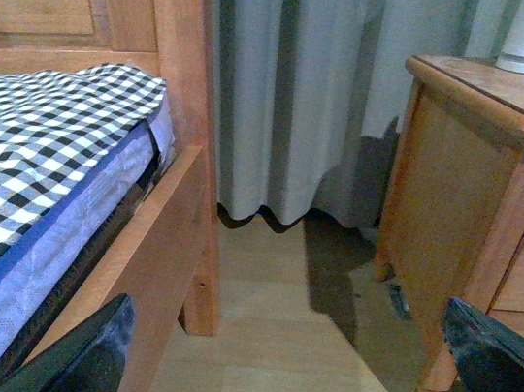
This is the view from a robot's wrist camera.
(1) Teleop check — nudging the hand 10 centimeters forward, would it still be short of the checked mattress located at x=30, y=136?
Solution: Yep.
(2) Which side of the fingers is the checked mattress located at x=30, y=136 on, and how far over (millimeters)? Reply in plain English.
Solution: The off-center distance of the checked mattress located at x=30, y=136 from the gripper centerline is 170 millimeters to the left.
